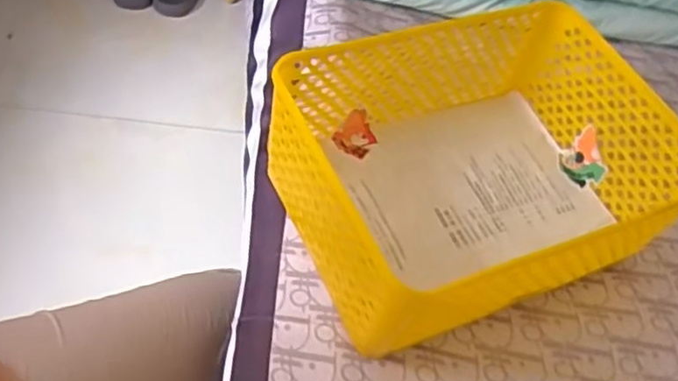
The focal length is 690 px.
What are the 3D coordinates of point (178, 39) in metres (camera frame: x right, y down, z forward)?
(-0.341, -0.319, 1.428)

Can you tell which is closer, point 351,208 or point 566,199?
point 351,208

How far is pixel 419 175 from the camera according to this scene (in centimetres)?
58.3

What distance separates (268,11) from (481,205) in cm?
32.0

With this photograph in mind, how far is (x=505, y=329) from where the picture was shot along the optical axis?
0.525 metres

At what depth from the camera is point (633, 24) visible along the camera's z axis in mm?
725

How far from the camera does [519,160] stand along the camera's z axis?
607mm

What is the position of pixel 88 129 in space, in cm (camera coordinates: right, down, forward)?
(-46.5, -11.3, 124.0)

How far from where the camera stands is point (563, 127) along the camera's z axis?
0.622 m

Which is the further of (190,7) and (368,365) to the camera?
(190,7)

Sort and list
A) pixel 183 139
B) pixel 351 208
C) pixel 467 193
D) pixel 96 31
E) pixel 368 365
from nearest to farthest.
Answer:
pixel 351 208 → pixel 368 365 → pixel 467 193 → pixel 183 139 → pixel 96 31

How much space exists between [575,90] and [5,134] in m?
1.043

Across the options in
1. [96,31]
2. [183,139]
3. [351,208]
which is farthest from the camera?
[96,31]

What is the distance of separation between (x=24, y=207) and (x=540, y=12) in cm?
104.9

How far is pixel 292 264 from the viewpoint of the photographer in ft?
1.768

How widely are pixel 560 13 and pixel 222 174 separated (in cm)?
80.1

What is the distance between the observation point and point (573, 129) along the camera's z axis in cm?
61.4

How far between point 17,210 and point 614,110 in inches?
43.29

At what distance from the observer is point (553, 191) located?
605 mm

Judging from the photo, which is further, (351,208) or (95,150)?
(95,150)

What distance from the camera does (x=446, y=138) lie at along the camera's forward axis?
1.995 feet

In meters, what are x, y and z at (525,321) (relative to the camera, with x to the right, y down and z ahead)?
(0.139, 0.099, 0.530)

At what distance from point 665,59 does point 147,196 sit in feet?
2.934
